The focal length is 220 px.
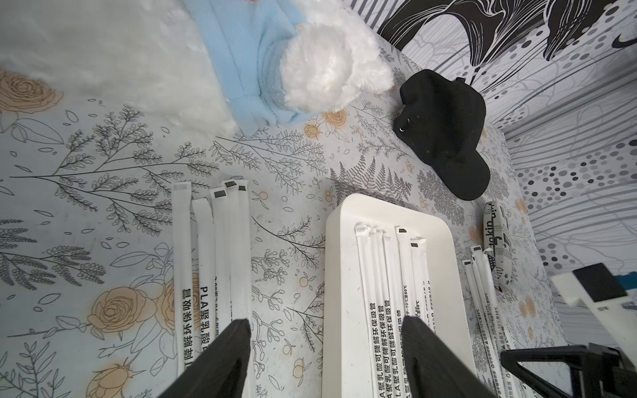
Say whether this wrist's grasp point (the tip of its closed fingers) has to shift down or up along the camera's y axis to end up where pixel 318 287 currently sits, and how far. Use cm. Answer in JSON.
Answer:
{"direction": "down", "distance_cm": 3.2}

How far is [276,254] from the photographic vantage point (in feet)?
0.701

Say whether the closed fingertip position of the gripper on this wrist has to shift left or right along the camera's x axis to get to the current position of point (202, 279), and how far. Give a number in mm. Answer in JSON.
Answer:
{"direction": "left", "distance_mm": 92}

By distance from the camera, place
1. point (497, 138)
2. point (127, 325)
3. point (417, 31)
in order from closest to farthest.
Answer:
point (127, 325)
point (417, 31)
point (497, 138)

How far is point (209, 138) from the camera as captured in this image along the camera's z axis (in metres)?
0.212

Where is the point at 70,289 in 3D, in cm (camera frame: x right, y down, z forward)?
(-15.7, 5.2, 14.0)

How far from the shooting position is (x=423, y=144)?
1.239ft

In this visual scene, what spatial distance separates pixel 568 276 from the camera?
0.238m

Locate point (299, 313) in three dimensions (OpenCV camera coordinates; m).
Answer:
(-0.021, 0.099, 0.209)

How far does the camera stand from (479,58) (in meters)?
0.502

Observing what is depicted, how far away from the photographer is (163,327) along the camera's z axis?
15.7cm

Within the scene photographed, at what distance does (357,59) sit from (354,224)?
0.160 metres

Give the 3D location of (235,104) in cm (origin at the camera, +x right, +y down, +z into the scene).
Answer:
(-6.2, -6.4, 16.0)

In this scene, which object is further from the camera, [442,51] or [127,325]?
[442,51]

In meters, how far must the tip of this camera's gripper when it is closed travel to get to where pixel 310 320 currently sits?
0.131

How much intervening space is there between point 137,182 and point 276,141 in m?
0.130

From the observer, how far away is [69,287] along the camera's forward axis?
140 millimetres

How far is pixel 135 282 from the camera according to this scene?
0.156 meters

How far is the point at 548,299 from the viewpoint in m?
0.507

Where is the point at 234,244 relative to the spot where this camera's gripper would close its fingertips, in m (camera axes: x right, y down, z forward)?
(-0.075, -0.015, 0.096)

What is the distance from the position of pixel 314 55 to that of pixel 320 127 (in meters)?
0.161

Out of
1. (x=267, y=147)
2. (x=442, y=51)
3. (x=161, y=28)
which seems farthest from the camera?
(x=442, y=51)

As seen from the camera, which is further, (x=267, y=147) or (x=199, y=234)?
(x=267, y=147)

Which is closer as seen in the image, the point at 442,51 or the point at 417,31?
the point at 417,31

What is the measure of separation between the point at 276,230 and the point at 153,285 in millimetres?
102

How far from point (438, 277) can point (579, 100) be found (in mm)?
665

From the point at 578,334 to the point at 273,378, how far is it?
2.378 feet
